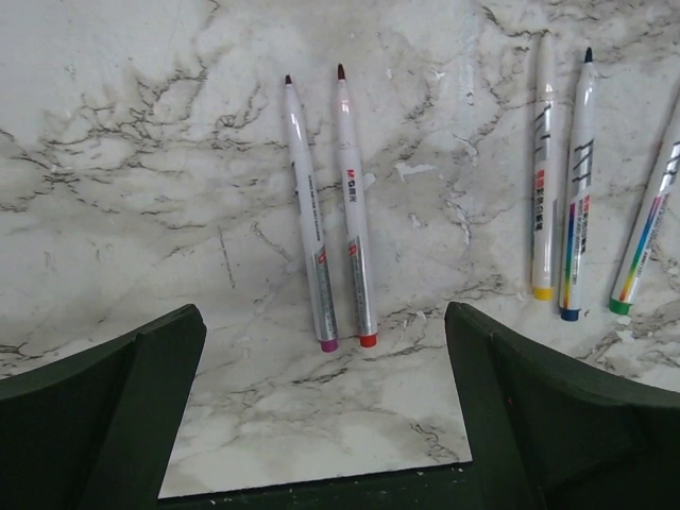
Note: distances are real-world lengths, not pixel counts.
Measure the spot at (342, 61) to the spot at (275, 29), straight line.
0.032 metres
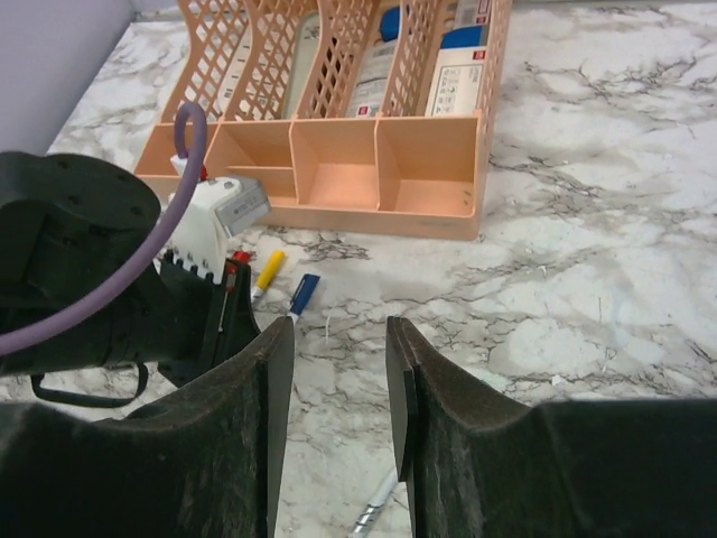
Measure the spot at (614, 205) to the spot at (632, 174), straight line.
0.035 metres
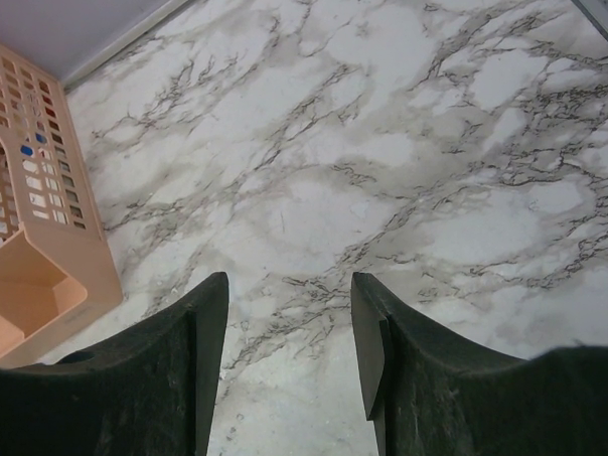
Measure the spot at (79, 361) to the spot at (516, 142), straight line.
0.308 metres
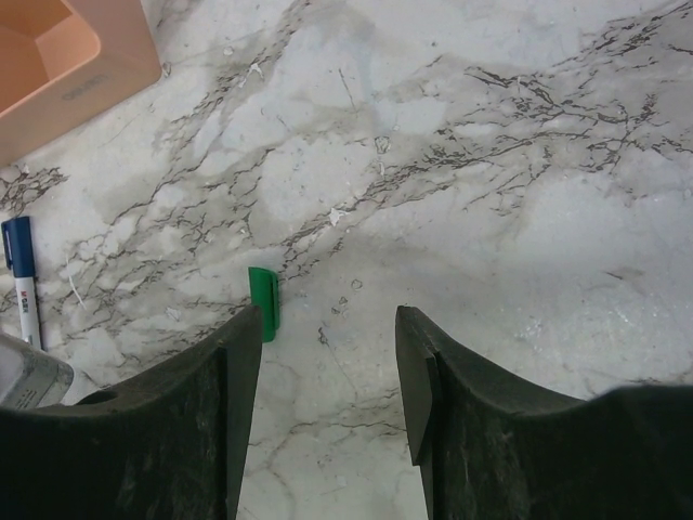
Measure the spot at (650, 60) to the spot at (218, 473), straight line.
0.216 metres
